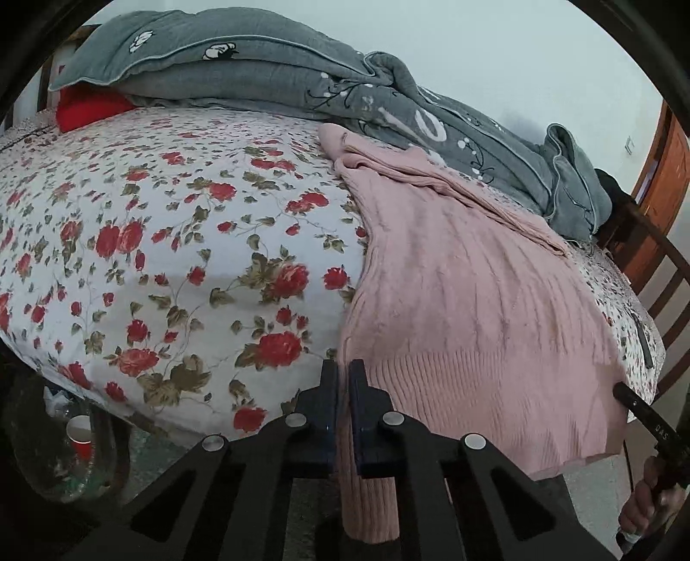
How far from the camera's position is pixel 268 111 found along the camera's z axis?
46.9cm

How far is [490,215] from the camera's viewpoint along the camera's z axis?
26.9 cm

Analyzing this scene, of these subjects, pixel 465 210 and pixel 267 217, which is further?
pixel 465 210

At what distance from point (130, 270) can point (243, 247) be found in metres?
0.072

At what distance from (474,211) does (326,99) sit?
43.4 centimetres

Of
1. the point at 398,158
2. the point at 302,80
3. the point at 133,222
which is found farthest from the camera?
the point at 302,80

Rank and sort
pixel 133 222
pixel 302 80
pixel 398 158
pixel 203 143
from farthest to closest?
pixel 302 80 > pixel 398 158 > pixel 203 143 > pixel 133 222

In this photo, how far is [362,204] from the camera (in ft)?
0.622

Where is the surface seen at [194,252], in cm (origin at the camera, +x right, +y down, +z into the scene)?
(-8.2, -2.7, 13.2)

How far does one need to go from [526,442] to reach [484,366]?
0.064 metres

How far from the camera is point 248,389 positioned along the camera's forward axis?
113 millimetres

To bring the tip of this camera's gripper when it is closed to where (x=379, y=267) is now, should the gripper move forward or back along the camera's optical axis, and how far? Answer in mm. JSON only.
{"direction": "forward", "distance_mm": 23}

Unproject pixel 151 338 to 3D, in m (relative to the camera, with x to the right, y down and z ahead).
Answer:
(-0.097, 0.020, 0.110)

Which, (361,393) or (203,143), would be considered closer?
(361,393)

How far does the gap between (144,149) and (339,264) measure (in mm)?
246

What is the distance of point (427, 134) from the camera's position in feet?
1.643

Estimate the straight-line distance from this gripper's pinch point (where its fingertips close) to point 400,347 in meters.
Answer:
0.034

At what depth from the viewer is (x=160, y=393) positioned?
0.319ft

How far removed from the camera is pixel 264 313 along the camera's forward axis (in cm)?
13.5

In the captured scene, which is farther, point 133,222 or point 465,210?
point 465,210

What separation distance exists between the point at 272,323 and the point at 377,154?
227 millimetres

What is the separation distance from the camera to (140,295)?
0.117m

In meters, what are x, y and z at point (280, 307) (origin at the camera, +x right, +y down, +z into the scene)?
(-0.031, 0.004, 0.138)

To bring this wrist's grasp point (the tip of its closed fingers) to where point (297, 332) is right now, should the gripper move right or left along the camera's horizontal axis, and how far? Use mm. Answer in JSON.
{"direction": "left", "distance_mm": 22}

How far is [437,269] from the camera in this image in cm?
16.3

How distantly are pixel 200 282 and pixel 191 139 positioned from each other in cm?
22.2

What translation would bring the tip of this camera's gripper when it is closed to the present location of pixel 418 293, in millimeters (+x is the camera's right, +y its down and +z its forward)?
(45, -38, 18)
